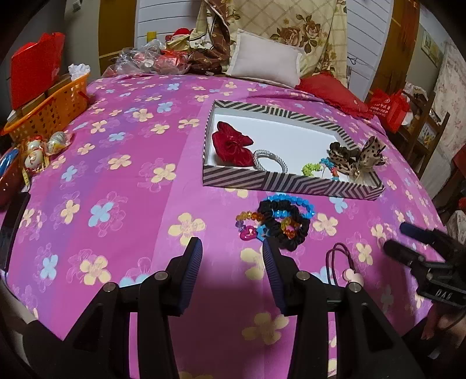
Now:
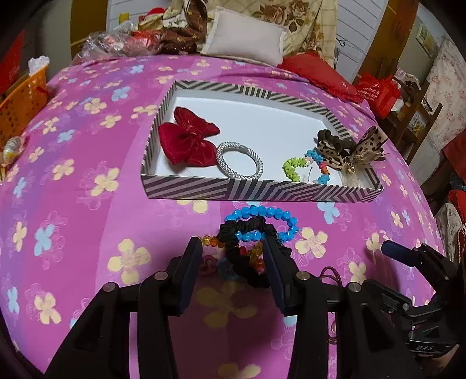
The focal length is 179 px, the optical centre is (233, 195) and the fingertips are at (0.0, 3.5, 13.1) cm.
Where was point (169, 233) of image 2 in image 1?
[220, 209]
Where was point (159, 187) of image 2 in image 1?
[214, 175]
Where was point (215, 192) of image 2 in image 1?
[254, 182]
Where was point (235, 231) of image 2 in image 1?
[270, 207]
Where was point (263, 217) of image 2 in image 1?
[289, 201]
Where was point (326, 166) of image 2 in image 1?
[336, 171]
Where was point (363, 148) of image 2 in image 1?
[366, 155]
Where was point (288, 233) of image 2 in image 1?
[307, 214]
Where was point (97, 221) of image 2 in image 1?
[158, 200]
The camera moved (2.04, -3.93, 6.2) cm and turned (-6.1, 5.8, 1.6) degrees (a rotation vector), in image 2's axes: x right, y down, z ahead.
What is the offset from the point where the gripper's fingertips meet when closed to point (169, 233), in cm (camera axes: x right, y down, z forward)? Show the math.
Match in image 1: (220, 209)
Lens distortion: small
Corrected for the turn = (220, 209) rotated by (6.1, -5.8, -1.6) degrees = (202, 191)
Disparity in y = 191 - 233 = -42 px
Pixels from centre = 191 - 195 = -4 px
Depth = (focal length × move down - pixels from centre × move ahead) / disparity = (179 × (-3.93) - (-4) × 6.2) / (-42) = (-703.47 - (-24.8)) / (-42) = -678.67 / (-42) = 16.2 cm
Right of the camera ≈ -6.0 cm
Down from the camera ≈ 3.6 cm
Offset = (right, down, depth) - fingertips = (-6.0, 3.6, 16.2) - (0.0, 3.5, 13.1) = (-6.0, 0.1, 3.1) cm
If I closed now, would that point be between the fingertips? no
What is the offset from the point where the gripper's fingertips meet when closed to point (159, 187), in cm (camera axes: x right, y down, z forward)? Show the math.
Match in image 1: (214, 175)
Lens distortion: too large to triangulate
Depth ≈ 15.0 cm
Right of the camera ≈ -6.6 cm
Down from the camera ≈ -0.8 cm
Offset = (right, down, depth) - fingertips = (-6.6, -0.8, 15.0) - (0.0, 3.5, 13.1) = (-6.6, -4.3, 1.9) cm
If I closed now, would that point be between the fingertips? no
